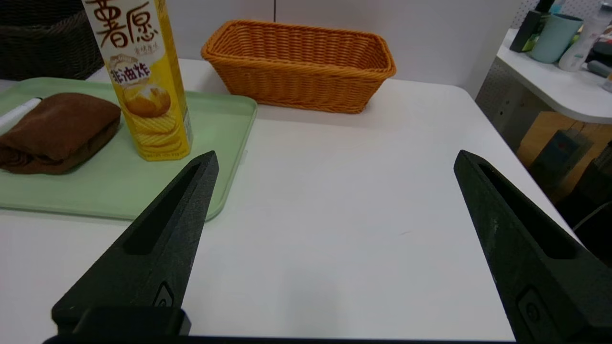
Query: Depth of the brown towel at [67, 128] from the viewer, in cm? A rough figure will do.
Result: Close to 34 cm.
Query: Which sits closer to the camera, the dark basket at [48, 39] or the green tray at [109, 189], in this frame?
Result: The green tray is nearer.
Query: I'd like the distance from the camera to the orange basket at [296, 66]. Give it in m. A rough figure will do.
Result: The camera is 0.44 m from the orange basket at [296, 66].
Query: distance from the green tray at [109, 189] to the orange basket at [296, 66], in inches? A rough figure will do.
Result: It comes to 11 in.
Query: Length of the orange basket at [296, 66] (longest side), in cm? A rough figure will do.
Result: It comes to about 27 cm.
